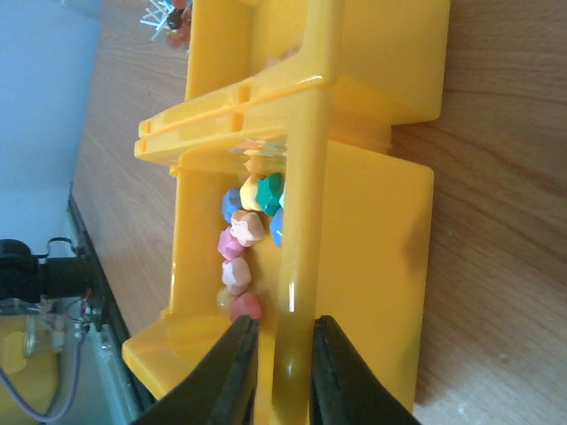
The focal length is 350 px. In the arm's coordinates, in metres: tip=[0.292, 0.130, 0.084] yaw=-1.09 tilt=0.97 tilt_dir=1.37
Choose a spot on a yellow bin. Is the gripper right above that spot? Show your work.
Yellow bin: pixel (310, 119)
Spot straight below the gripper: (368, 317)
Offset right in the image: about 0.016 m (measured parallel to the ground, though from here the point appears left of the landing spot)
Offset up in the image: about 0.055 m
Image right, in the arm's axes = (cos(yaw), sin(yaw)) = (cos(-1.09), sin(-1.09)) = (0.462, -0.887)
Image up, in the arm's axes = (-sin(yaw), cos(yaw)) = (0.887, 0.462)
Move = offset right * image right + offset up * image up = 0.016 * (0.462, -0.887) + 0.055 * (0.887, 0.462) = (0.056, 0.011) m
New position = tip + move = (0.292, 0.130) + (0.056, 0.011) = (0.348, 0.141) m
Distance to move = sqrt(0.056^2 + 0.011^2) = 0.057 m
Lined up (within 0.02 m)? 0.057 >= 0.02, so no
